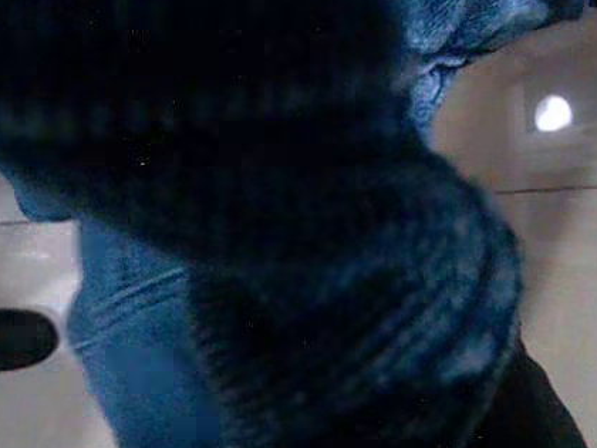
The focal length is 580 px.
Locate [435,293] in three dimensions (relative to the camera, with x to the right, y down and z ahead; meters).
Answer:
(0.014, 0.007, 0.056)

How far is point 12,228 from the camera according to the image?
2.003ft

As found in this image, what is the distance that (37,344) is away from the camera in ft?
2.025

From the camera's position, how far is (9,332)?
0.609 meters

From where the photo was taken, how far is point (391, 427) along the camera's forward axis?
0.056m

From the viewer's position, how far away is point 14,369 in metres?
0.620

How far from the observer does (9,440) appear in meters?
0.618

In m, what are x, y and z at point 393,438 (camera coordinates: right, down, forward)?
(0.009, 0.021, 0.056)

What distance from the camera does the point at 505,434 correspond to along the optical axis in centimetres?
5.9

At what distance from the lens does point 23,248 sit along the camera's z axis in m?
0.614

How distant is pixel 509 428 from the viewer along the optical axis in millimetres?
59

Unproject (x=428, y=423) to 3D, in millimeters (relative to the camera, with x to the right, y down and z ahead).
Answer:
(13, 20, 57)
